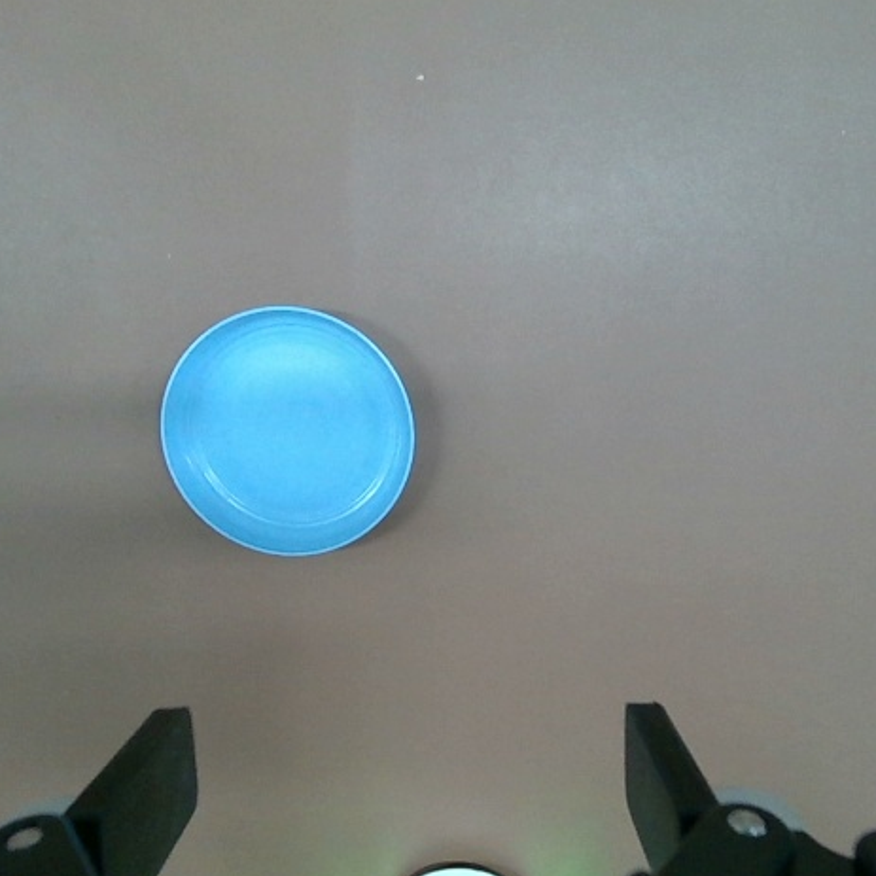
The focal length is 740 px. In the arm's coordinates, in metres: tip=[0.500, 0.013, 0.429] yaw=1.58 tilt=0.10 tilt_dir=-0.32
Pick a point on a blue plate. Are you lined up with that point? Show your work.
Blue plate: pixel (288, 430)
Spot straight below the gripper: (457, 412)
Error right in the image ≈ -0.134 m
Error up in the image ≈ -0.013 m
Image right, in the arm's axes = (cos(yaw), sin(yaw)) = (cos(1.58), sin(1.58)) = (-0.009, 1.000)
Image up, in the arm's axes = (-sin(yaw), cos(yaw)) = (-1.000, -0.009)
Move = error right * image right + error up * image up = -0.134 * (-0.009, 1.000) + (-0.013) * (-1.000, -0.009) = (0.014, -0.134) m
Goal = tip + move = (0.500, 0.013) + (0.014, -0.134) = (0.514, -0.121) m
Length of the move = sqrt(0.014^2 + (-0.134)^2) = 0.135 m
Lined up (within 0.02 m)? 0.135 >= 0.02, so no
